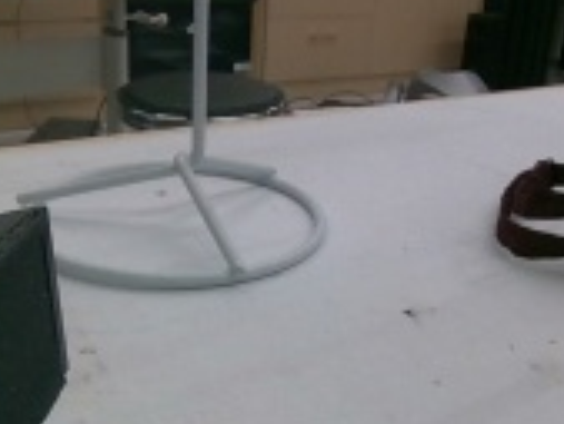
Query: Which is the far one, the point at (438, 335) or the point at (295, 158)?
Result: the point at (295, 158)
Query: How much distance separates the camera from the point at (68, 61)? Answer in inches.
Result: 78.0 inches
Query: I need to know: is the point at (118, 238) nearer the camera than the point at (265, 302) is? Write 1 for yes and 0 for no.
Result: 0
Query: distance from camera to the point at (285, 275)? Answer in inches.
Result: 11.7 inches
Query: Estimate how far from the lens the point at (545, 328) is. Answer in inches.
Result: 10.5 inches
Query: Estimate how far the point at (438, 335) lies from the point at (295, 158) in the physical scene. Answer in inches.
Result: 7.9 inches
